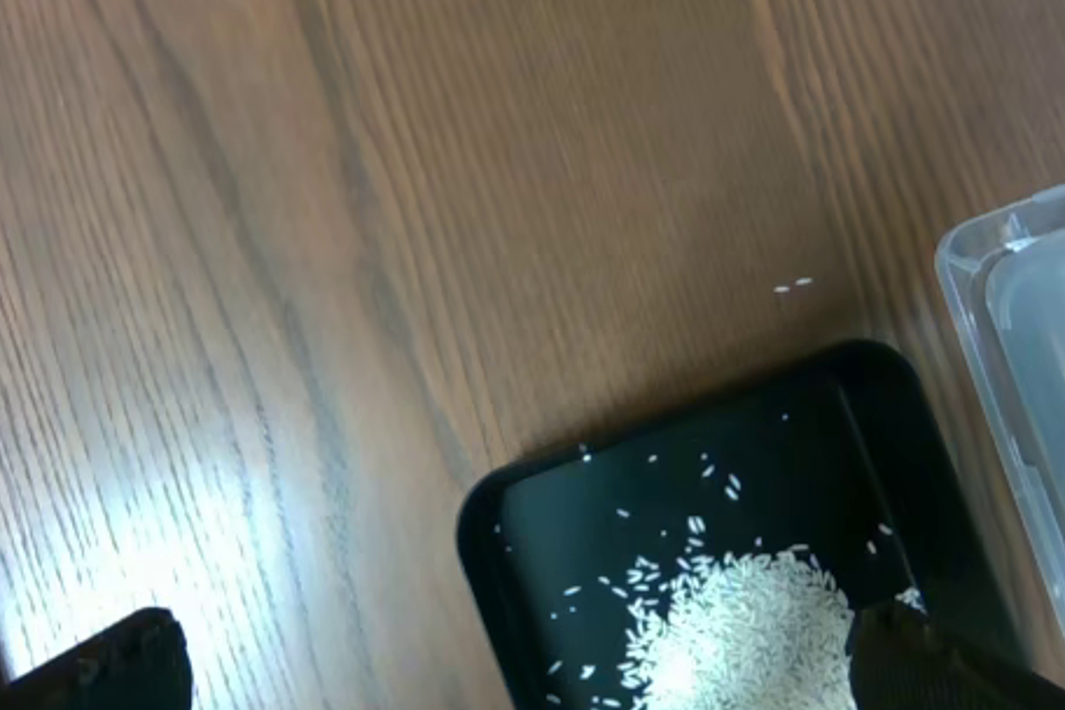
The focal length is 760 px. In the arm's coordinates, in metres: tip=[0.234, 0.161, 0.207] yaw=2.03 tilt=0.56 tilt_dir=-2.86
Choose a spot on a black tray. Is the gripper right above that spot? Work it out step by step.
Black tray: pixel (823, 435)
Going straight down, the gripper lands at: (453, 508)
Error right in the image ~ 0.155 m
Error up in the image ~ 0.030 m
Image right, in the arm's axes = (cos(yaw), sin(yaw)) = (cos(2.03), sin(2.03)) = (-0.443, 0.896)
Image up, in the arm's axes = (-sin(yaw), cos(yaw)) = (-0.896, -0.443)
Move = error right * image right + error up * image up = 0.155 * (-0.443, 0.896) + 0.030 * (-0.896, -0.443) = (-0.096, 0.126) m
New position = tip + move = (0.234, 0.161) + (-0.096, 0.126) = (0.138, 0.287) m
Length of the move = sqrt((-0.096)**2 + 0.126**2) = 0.158 m
Lined up (within 0.02 m)? 0.158 >= 0.02, so no
